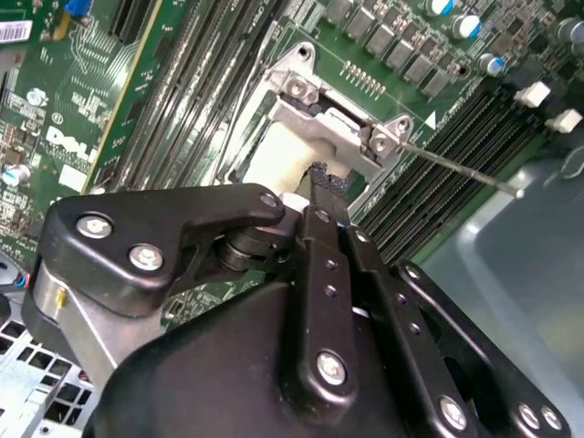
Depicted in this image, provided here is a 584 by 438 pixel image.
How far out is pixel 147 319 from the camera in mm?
71

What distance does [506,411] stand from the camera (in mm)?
79

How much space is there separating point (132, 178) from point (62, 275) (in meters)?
0.122

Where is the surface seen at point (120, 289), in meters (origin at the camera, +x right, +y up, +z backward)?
(-0.030, -0.013, -0.065)

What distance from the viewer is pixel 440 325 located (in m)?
0.106

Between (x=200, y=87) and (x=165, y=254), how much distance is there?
10.9 centimetres

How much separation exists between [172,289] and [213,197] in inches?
1.06

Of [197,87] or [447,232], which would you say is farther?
[447,232]

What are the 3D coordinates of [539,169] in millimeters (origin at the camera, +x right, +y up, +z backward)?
(120, 23, -172)

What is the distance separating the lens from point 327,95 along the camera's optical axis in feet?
0.513

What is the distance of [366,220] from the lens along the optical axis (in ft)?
0.629

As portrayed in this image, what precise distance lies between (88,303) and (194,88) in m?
0.117

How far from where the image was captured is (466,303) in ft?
0.553

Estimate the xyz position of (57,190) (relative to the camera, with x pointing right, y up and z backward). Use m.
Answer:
(-0.124, 0.014, -0.190)

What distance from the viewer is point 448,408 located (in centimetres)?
6.5

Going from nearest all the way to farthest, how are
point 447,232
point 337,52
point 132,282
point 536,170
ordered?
point 132,282 → point 337,52 → point 536,170 → point 447,232

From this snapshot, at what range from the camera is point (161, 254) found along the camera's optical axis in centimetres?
7.2

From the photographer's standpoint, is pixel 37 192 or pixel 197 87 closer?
pixel 197 87

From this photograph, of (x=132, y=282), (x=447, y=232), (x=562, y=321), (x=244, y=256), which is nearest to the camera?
(x=132, y=282)

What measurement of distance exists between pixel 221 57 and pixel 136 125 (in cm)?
5.0

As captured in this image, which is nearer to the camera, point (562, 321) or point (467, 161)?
point (562, 321)

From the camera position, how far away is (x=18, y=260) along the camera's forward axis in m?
0.215

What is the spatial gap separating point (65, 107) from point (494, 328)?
0.706 ft
